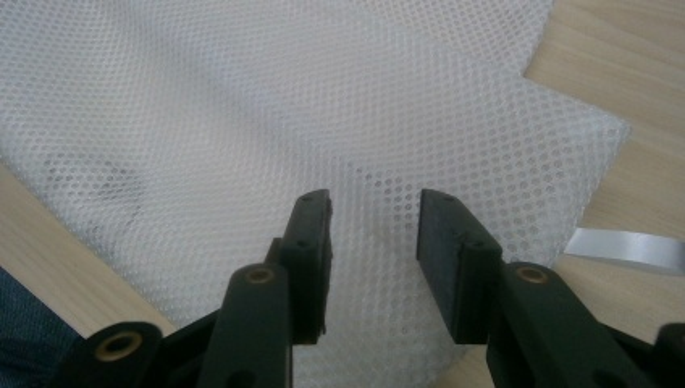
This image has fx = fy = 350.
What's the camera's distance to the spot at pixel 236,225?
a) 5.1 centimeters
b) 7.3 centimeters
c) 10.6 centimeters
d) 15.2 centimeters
d
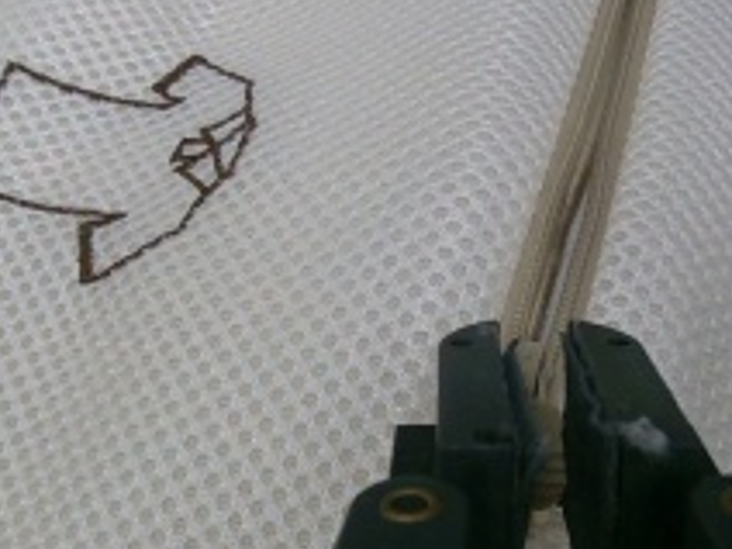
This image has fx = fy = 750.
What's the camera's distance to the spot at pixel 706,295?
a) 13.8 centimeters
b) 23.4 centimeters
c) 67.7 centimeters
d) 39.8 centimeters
a
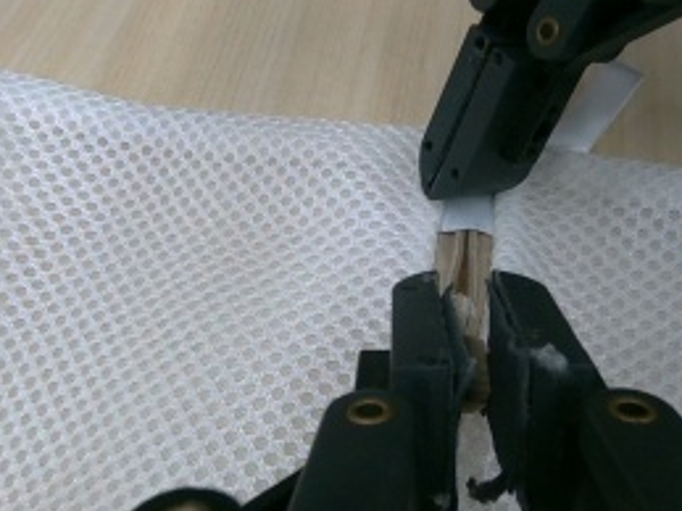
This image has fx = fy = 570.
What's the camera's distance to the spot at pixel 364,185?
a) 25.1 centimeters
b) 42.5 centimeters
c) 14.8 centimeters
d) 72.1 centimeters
c
